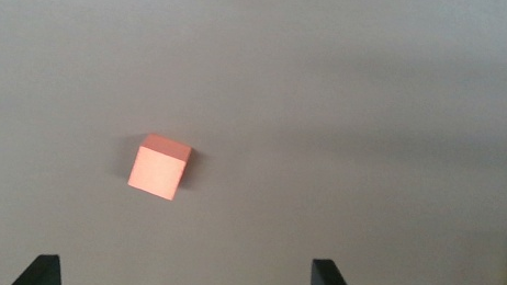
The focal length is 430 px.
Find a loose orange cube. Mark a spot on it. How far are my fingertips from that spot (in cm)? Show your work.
Where the fingertips would meet: at (186, 281), depth ≈ 16.4 cm
Loose orange cube: at (159, 167), depth ≈ 55.8 cm
Forward = object depth - fingertip depth = 55.8 - 16.4 = 39.4 cm
Right of the fingertips ≈ -6.0 cm
Down from the fingertips ≈ -0.2 cm
Straight-line distance = √(forward² + right² + down²) = √(39.4² + (-6.0)² + (-0.2)²) = 39.9 cm
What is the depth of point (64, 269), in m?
0.685
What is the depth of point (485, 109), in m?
0.564
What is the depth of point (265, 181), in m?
0.615
